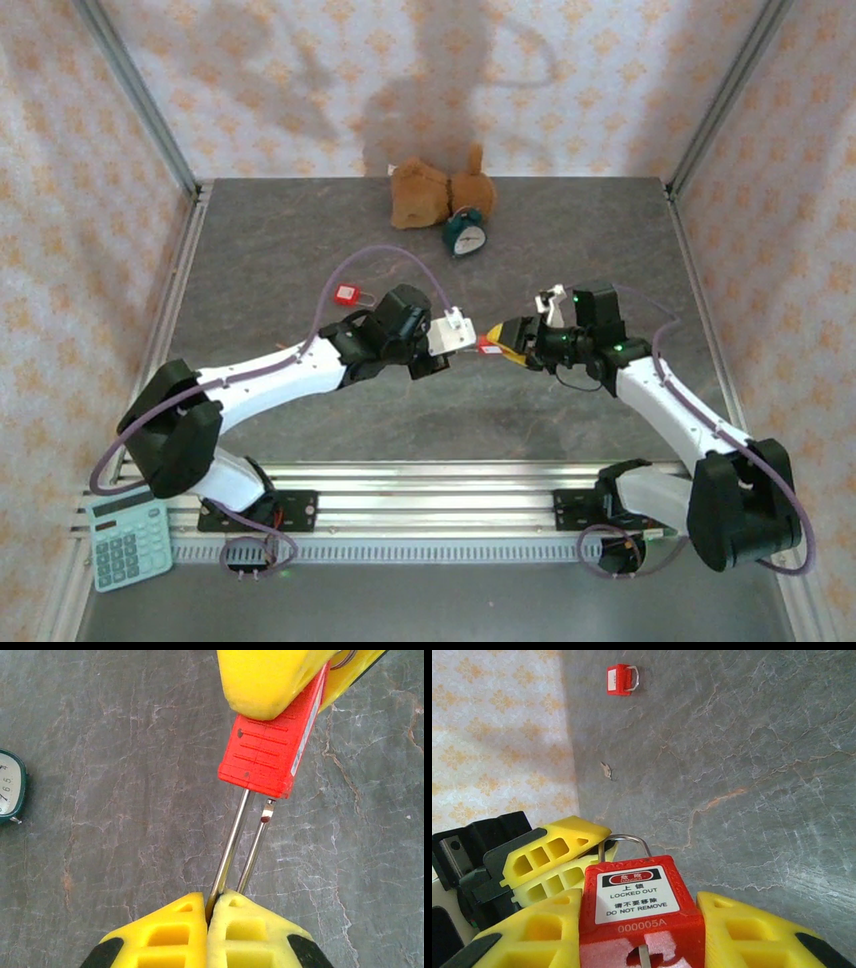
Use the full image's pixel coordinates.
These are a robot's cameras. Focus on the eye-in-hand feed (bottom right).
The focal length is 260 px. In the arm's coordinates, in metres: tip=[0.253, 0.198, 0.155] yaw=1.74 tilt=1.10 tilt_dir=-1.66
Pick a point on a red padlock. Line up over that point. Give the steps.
Red padlock: pixel (639, 898)
Where the gripper would land: (849, 840)
Offset right in the image: about 0.005 m (measured in the arm's xy plane; from this camera angle, the point appears left of the landing spot)
Offset up in the image: about 0.007 m (measured in the arm's xy plane; from this camera angle, the point appears below the landing spot)
Image right, in the arm's axes = (cos(yaw), sin(yaw)) = (cos(1.74), sin(1.74)) = (-0.168, 0.986)
Image up, in the arm's axes = (-sin(yaw), cos(yaw)) = (-0.986, -0.168)
Move = offset right * image right + offset up * image up = 0.005 * (-0.168, 0.986) + 0.007 * (-0.986, -0.168) = (-0.008, 0.004) m
Target = tip + move = (0.253, 0.198) + (-0.008, 0.004) = (0.245, 0.202) m
Distance to move = sqrt((-0.008)^2 + 0.004^2) = 0.009 m
Lined up already (within 0.02 m)? 0.009 < 0.02, so yes
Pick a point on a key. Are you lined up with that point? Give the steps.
Key: pixel (605, 769)
Where the gripper would land: (849, 840)
Offset right in the image: about -0.407 m
Offset up in the image: about 0.014 m
Image right, in the arm's axes = (cos(yaw), sin(yaw)) = (cos(1.74), sin(1.74)) = (-0.168, 0.986)
Image up, in the arm's axes = (-sin(yaw), cos(yaw)) = (-0.986, -0.168)
Move = offset right * image right + offset up * image up = -0.407 * (-0.168, 0.986) + 0.014 * (-0.986, -0.168) = (0.055, -0.404) m
Target = tip + move = (0.253, 0.198) + (0.055, -0.404) = (0.308, -0.206) m
Distance to move = sqrt(0.055^2 + (-0.404)^2) = 0.408 m
Lined up (within 0.02 m)? 0.408 >= 0.02, so no
